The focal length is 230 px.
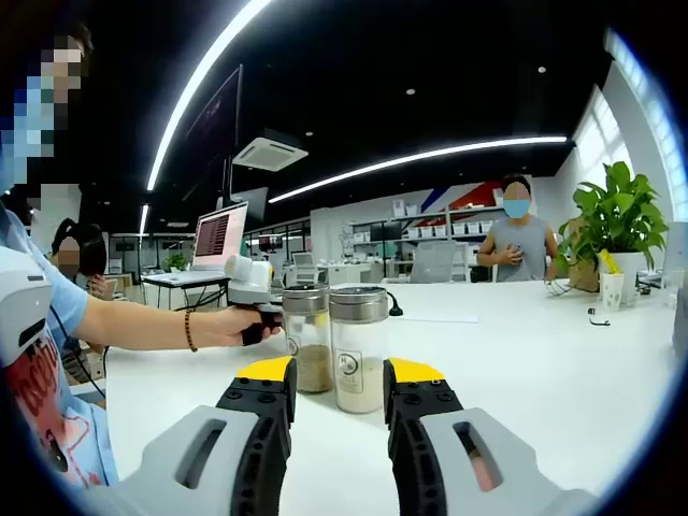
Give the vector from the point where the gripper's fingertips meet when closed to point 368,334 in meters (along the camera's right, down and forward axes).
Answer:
(0.011, 0.011, 0.058)

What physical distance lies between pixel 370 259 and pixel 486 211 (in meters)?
2.882

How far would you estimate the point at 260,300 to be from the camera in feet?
1.053

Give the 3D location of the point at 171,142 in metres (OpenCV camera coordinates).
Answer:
(-2.528, -1.696, 2.313)

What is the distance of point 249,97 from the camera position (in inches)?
76.04

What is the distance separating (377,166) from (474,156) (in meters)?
2.077

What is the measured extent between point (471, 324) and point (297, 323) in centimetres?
37.3

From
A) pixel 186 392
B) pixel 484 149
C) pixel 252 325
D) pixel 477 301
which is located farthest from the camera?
pixel 484 149

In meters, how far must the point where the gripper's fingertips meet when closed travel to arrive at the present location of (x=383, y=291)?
0.076

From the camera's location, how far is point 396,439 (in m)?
0.061

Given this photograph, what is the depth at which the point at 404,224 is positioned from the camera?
17.835 ft

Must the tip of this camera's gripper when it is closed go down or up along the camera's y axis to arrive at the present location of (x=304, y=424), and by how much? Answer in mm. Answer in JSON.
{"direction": "down", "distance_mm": 100}

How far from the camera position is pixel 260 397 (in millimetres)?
69

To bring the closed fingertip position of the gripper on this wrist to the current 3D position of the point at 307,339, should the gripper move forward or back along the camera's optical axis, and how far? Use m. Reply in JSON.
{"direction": "forward", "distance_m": 0.094}

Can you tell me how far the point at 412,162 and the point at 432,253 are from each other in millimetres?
3057

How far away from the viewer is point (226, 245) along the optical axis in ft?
2.407

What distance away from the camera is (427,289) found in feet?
3.012

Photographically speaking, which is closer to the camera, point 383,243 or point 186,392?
point 186,392

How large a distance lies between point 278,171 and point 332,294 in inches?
173.10

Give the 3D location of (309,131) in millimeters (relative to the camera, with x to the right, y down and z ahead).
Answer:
(-481, -1806, 2888)

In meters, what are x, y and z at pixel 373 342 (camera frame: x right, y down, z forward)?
(0.027, 0.074, 0.186)

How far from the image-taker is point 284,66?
5.154 feet

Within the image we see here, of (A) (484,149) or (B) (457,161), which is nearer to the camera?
(A) (484,149)

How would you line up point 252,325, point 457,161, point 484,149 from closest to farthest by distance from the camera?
point 252,325
point 484,149
point 457,161

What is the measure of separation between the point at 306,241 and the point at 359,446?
210.38 inches

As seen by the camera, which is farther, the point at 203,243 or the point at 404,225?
the point at 404,225

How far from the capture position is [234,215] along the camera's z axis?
748 mm
